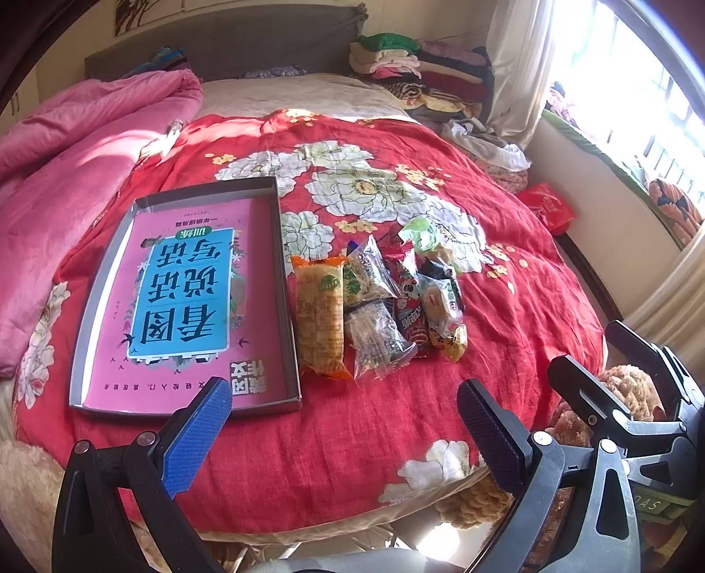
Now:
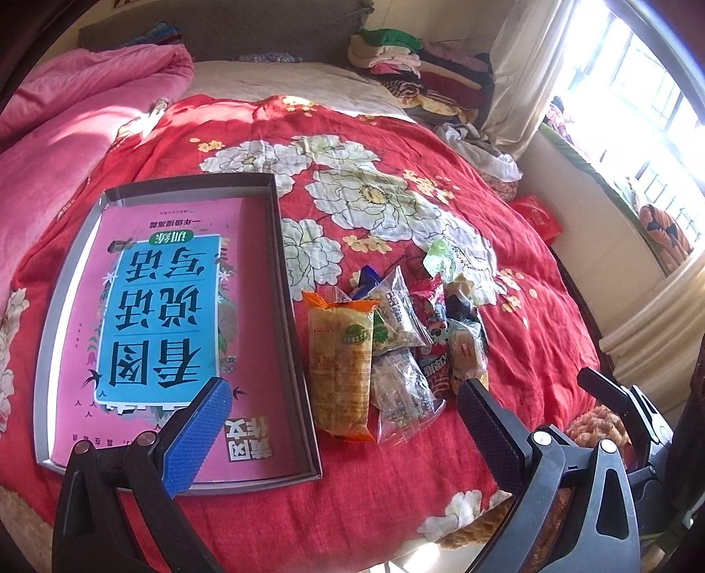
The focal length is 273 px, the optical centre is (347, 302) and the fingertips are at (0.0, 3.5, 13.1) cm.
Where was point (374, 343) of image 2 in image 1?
[348, 293]
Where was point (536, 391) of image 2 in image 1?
[522, 348]
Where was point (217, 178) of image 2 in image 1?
[229, 184]
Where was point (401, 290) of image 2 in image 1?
[373, 253]
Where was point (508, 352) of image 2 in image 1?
[491, 312]
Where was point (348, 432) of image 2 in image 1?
[328, 368]
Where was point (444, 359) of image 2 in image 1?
[418, 312]
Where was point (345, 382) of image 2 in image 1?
[322, 322]
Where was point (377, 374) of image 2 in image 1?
[353, 319]
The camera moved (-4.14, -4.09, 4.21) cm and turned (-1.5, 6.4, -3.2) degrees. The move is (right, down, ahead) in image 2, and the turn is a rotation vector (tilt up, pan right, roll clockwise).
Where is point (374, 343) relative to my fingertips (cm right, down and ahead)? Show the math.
Match in image 1: (348, 293)
Lens distortion: small
Corrected for the turn = (348, 293) rotated by (1.5, -6.4, 3.2) degrees = (318, 285)
Disparity in y = 285 - 343 = -58 px
Pixels from centre = 285 - 302 = -17 px
Depth = (focal length * move down - pixels from centre * move ahead) / disparity = (273 * (-4.09) - (-17) * 4.21) / (-58) = (-1116.57 - (-71.57)) / (-58) = -1045 / (-58) = 18.0 cm
Right of the camera = (x - centre x) * depth / focal length = (374 - 347) * 18.0 / 273 = 1.8 cm
Down from the camera = (y - centre y) * depth / focal length = (343 - 302) * 18.0 / 273 = 2.7 cm
Offset = (right, down, depth) - fingertips = (1.8, 2.7, 18.0) - (0.0, 3.5, 13.1) = (1.8, -0.8, 4.9) cm
Would closing now pinch that exact spot? no
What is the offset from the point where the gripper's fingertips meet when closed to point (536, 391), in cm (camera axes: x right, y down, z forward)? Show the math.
Match in image 1: (522, 348)
Lens distortion: too large to triangulate
Depth by eye ≈ 22.1 cm
Right of the camera ≈ 19.5 cm
Down from the camera ≈ 9.2 cm
Offset = (right, down, depth) - fingertips = (19.5, 9.2, 22.1) - (0.0, 3.5, 13.1) = (19.5, 5.7, 9.0) cm
Would closing now pinch that exact spot? no
